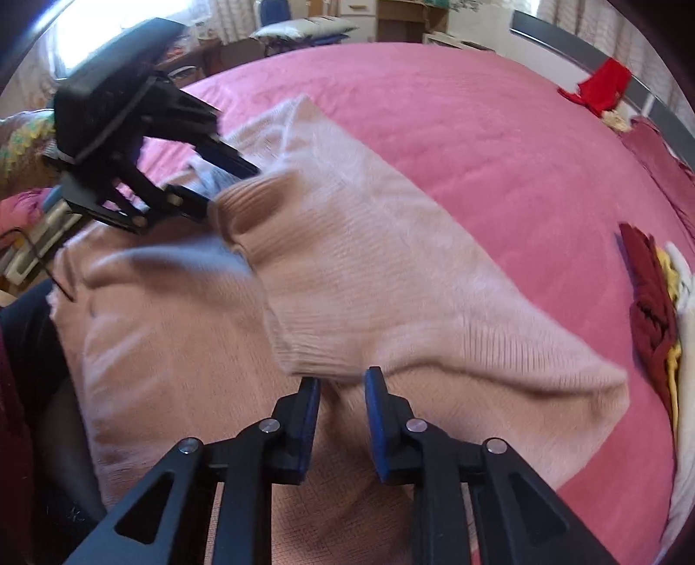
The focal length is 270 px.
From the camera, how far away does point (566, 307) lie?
0.195 m

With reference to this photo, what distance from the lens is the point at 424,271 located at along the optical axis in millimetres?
194

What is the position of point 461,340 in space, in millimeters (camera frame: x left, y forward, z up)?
(-81, 167, -26)

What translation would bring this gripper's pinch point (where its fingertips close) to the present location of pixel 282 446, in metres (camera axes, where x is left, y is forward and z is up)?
(0.020, -0.053, -0.011)

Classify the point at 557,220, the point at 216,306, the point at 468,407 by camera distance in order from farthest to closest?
the point at 557,220, the point at 216,306, the point at 468,407

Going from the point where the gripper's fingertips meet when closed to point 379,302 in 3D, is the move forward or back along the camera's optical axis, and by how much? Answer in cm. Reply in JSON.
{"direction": "forward", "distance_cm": 5.2}

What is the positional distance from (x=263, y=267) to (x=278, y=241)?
0.077 ft

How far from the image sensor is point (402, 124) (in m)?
0.327

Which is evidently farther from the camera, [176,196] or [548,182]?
[548,182]

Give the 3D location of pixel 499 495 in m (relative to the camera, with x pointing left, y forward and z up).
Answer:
(-0.041, 0.046, -0.050)

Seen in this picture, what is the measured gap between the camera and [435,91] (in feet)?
1.344

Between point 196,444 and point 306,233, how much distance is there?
168mm

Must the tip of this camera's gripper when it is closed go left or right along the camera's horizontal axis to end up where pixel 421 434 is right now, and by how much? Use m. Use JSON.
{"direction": "right", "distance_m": 0.025}

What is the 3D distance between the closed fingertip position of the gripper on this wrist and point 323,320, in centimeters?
5.3

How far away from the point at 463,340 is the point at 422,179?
191 mm

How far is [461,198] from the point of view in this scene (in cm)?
25.3

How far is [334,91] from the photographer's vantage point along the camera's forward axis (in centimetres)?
40.0

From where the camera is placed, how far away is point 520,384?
15.0 centimetres

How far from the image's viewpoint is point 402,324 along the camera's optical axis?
0.175 m

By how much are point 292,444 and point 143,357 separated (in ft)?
0.559

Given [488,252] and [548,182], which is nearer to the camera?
[488,252]

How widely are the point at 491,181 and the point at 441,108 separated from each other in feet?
0.738

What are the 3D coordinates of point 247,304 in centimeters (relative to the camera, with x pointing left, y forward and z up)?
(7.1, 19.2, -0.2)

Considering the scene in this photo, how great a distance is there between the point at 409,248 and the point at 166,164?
40.1 cm

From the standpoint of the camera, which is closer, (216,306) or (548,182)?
(216,306)

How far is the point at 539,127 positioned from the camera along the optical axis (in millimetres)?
366

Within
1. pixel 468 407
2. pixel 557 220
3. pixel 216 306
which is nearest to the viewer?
pixel 468 407
